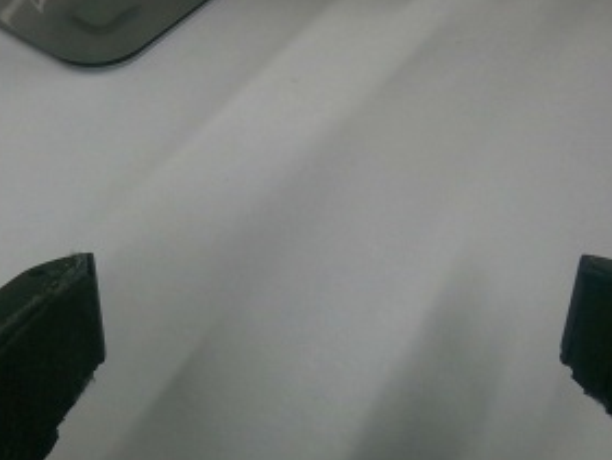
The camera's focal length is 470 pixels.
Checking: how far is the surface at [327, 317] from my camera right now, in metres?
0.129 metres
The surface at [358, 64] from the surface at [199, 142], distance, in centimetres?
7.1 centimetres
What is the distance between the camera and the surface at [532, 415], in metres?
0.121 metres
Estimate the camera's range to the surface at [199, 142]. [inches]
6.2 inches
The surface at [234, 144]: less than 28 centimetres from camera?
Yep
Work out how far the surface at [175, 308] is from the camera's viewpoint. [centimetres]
12.7 centimetres
